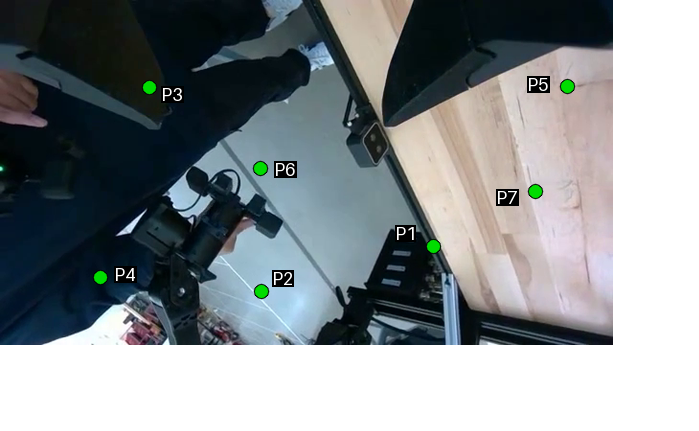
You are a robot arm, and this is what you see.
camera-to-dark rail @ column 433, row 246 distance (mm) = 522
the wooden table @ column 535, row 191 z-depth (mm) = 365
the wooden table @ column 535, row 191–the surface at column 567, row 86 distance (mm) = 136
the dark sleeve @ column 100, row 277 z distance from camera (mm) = 472
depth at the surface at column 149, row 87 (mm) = 93
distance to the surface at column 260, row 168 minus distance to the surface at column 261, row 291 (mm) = -1847
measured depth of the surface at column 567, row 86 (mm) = 281
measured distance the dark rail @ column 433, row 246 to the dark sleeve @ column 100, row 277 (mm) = 535
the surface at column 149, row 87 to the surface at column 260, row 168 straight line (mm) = 2068
